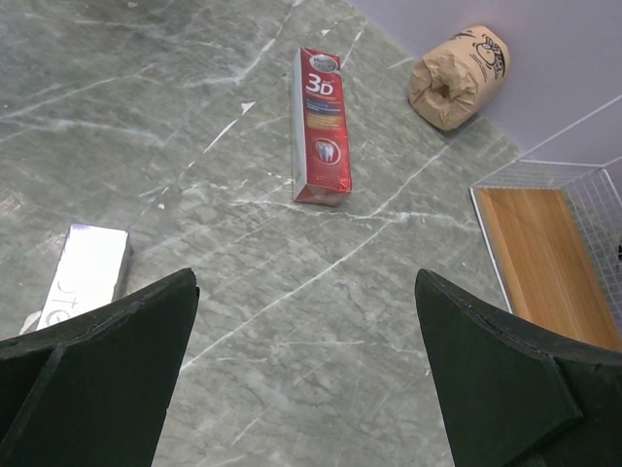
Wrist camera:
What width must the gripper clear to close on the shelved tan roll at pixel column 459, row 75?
About 10.1 cm, judging by the image.
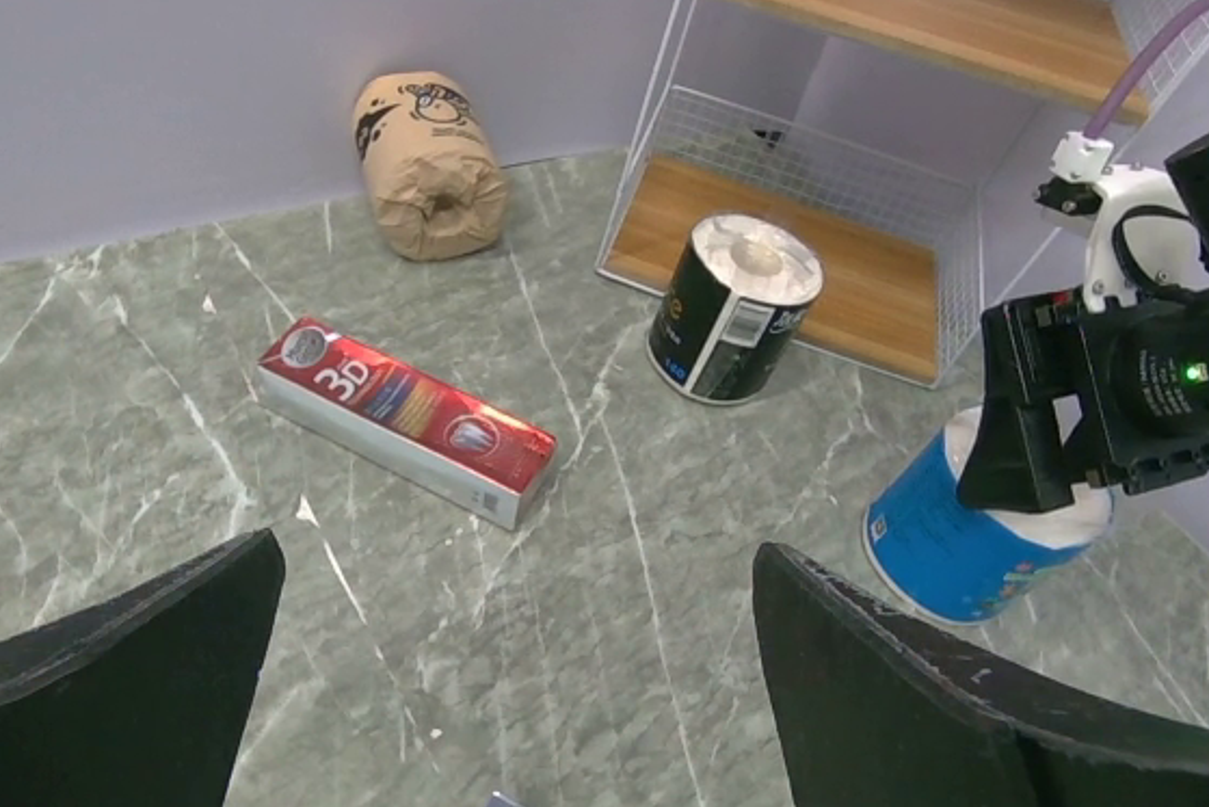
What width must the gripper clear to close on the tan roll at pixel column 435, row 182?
About 9.7 cm, judging by the image.
